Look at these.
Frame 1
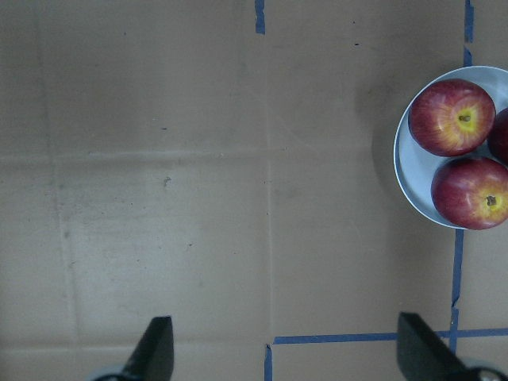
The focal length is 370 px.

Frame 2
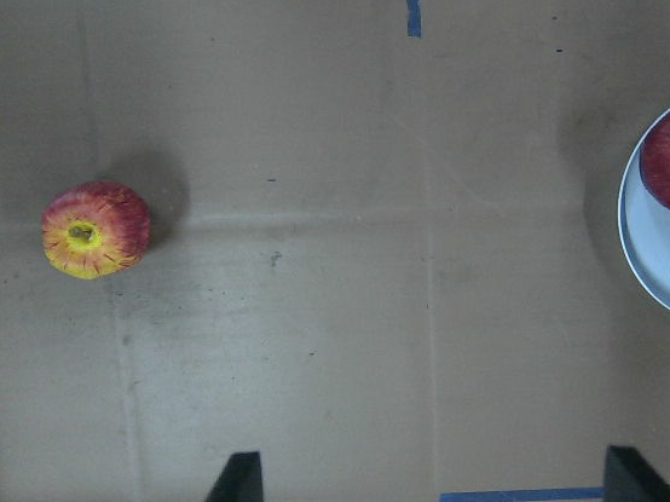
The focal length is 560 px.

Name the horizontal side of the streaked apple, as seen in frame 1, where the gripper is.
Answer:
left
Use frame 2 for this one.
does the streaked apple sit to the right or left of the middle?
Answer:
left
